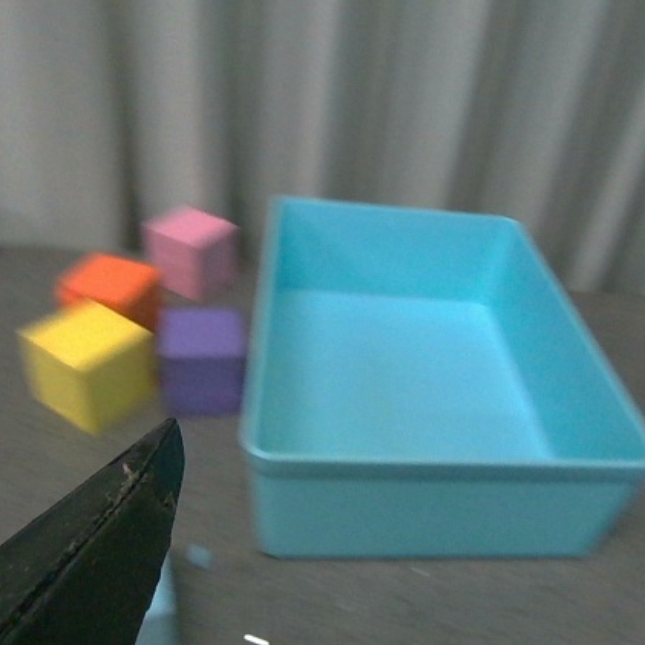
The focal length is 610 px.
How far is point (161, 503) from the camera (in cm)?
8.9
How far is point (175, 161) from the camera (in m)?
0.632
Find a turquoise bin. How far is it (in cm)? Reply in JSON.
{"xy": [438, 409], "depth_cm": 50.7}
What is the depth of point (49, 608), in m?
0.065
